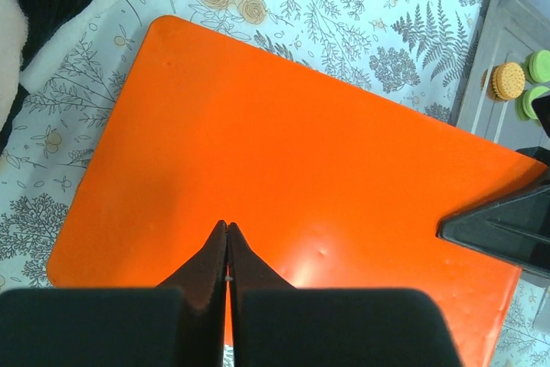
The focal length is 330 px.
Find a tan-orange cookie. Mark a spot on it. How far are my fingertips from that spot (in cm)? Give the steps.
Where the fingertips would meet: pixel (229, 229), depth ≈ 14.9 cm
Tan-orange cookie: pixel (508, 80), depth ≈ 42.5 cm
Forward = object depth − fingertip depth = 42.5 − 14.9 = 27.6 cm
Right of the fingertips ≈ 36.0 cm
Down from the fingertips ≈ -15.8 cm
Straight-line distance = √(forward² + right² + down²) = √(27.6² + 36.0² + (-15.8)²) = 48.0 cm
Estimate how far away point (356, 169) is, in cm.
23.3
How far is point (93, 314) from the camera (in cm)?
3.2
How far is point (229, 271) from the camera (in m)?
0.10
